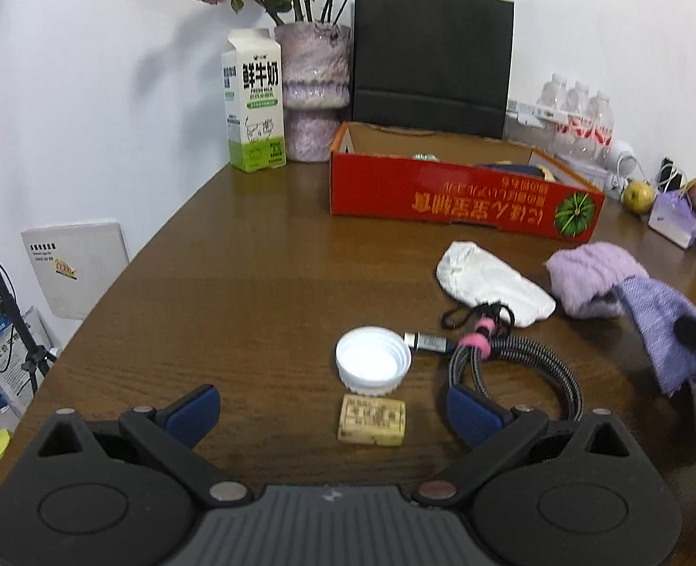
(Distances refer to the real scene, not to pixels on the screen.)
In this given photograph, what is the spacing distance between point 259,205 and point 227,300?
0.609ft

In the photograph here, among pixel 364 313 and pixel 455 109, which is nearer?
pixel 364 313

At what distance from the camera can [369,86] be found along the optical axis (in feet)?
1.65

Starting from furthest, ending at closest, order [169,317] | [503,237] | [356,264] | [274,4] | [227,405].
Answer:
[274,4] → [503,237] → [356,264] → [169,317] → [227,405]

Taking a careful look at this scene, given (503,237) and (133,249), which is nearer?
(503,237)

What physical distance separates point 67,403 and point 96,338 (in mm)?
59

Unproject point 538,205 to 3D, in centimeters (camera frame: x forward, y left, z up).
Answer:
(35.1, -21.2, 8.7)

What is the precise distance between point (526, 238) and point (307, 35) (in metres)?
0.42

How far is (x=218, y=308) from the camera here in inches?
9.55

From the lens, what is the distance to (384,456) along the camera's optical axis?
15.4 centimetres

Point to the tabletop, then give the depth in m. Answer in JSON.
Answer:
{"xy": [240, 292], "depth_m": 0.260}

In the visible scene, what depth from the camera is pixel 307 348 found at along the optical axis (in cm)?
21.4

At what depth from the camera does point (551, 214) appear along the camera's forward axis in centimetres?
35.5

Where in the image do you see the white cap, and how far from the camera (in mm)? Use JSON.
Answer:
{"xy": [372, 360], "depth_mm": 185}

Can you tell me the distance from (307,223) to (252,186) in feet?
0.48

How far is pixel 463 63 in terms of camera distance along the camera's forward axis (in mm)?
468

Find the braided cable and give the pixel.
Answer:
(521,358)

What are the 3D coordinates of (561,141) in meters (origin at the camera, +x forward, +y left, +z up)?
(0.580, -0.428, 0.285)

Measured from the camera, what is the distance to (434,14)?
1.409 ft

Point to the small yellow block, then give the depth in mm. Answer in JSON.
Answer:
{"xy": [372, 419], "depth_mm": 157}

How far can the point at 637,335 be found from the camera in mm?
230
